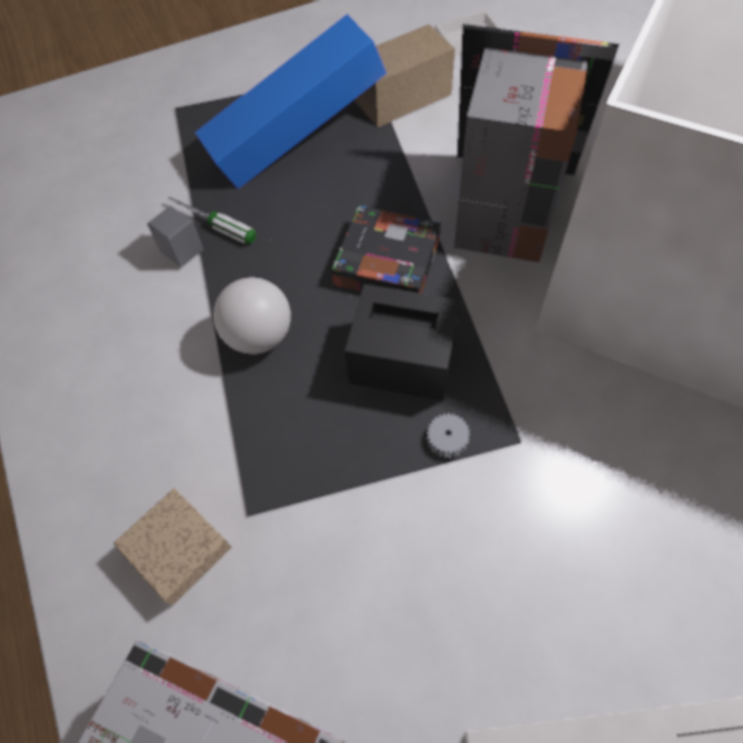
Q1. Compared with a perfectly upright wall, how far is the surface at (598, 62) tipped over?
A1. 13 deg

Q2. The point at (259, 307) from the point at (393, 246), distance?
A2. 150 mm

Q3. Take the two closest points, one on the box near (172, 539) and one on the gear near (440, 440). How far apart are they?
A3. 178 mm

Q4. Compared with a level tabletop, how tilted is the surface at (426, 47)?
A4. 0 deg

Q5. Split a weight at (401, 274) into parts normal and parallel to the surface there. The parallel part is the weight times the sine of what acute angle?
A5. 1 deg

